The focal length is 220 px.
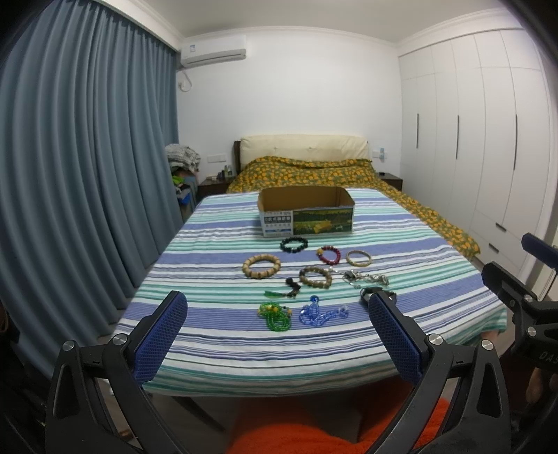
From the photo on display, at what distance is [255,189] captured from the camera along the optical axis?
2.10m

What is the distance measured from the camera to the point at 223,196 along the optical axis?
39.87 inches

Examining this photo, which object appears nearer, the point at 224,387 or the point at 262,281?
the point at 224,387

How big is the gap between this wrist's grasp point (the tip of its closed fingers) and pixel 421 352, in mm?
92

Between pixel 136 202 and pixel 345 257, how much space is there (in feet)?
5.74

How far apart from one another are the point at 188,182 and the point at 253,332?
2.45 meters

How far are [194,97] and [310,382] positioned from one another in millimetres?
3034

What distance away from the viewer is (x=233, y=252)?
1.847ft

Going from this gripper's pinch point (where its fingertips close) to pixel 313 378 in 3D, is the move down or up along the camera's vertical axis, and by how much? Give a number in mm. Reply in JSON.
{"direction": "down", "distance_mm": 176}

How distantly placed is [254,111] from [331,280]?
8.457 ft

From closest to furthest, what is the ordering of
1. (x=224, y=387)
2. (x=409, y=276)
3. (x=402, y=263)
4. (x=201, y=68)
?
(x=224, y=387)
(x=409, y=276)
(x=402, y=263)
(x=201, y=68)

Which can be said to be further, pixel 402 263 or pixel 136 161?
pixel 136 161

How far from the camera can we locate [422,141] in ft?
7.02

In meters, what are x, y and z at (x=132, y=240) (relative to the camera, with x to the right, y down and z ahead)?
(-1.175, 0.072, 1.470)

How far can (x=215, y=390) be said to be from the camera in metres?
0.25

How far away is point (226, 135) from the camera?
2.54m

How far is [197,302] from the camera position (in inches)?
15.49

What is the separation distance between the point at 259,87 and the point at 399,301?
276.6 centimetres

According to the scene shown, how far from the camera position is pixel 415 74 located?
181.8cm

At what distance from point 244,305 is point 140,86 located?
2.10 meters

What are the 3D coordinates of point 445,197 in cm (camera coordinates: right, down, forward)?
(191.2, -38.2, 186.8)

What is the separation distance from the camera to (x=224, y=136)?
100.25 inches

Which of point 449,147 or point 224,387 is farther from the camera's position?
point 449,147

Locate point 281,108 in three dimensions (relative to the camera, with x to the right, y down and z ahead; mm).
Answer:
(63, -1543, 2400)

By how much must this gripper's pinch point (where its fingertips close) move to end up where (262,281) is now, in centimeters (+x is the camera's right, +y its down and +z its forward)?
(-3.0, 7.3, 32.4)

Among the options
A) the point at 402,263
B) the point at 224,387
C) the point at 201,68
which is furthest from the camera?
the point at 201,68

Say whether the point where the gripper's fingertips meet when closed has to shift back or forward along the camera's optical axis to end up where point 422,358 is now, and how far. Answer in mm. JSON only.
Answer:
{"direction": "back", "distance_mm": 75}
